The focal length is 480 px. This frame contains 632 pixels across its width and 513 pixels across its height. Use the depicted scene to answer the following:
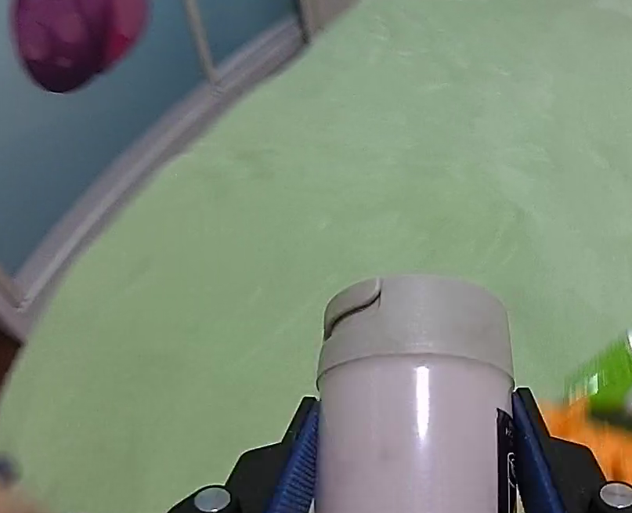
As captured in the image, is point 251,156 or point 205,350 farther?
point 251,156

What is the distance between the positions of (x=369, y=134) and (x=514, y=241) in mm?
173

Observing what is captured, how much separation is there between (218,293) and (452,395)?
23.3 cm

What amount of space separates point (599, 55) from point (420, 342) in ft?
1.858

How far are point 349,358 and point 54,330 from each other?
303 millimetres

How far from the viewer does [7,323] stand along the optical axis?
0.948 m

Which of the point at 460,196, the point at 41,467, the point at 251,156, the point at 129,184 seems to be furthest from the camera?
the point at 129,184

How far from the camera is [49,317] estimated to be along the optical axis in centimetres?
33.3

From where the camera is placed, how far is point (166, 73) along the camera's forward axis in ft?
4.267

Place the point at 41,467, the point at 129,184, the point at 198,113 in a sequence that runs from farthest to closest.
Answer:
the point at 198,113 > the point at 129,184 > the point at 41,467

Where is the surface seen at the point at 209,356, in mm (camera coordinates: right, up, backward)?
(-63, -57, -273)

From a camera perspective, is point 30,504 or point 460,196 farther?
point 460,196

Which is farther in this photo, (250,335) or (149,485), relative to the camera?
(250,335)

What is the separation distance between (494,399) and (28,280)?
1196mm

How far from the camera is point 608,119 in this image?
37.5 cm

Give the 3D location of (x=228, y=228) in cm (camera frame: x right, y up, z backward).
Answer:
(-6.5, 2.1, -35.2)

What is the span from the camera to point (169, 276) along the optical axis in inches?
12.94

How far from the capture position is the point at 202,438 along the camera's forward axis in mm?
237

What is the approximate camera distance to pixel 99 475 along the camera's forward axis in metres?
0.237

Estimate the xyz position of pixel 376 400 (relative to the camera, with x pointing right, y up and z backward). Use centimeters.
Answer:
(1.2, -2.9, -9.4)

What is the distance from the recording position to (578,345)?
22.7 centimetres

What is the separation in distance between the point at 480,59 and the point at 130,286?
43.1 cm

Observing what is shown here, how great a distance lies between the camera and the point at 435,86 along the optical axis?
1.499 feet
